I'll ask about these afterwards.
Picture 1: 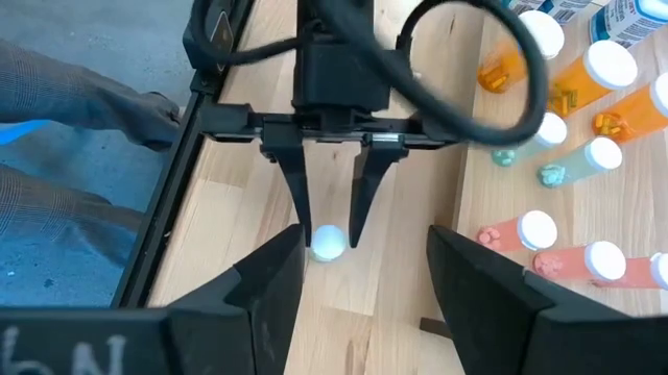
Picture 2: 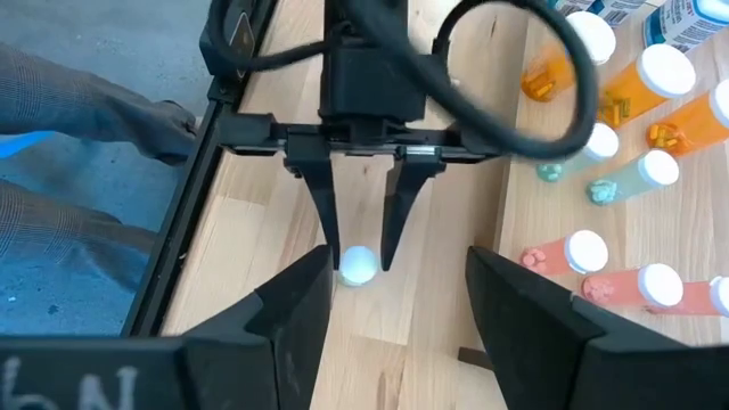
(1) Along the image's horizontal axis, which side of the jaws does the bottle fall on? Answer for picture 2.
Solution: right
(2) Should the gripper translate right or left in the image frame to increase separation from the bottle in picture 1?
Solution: left
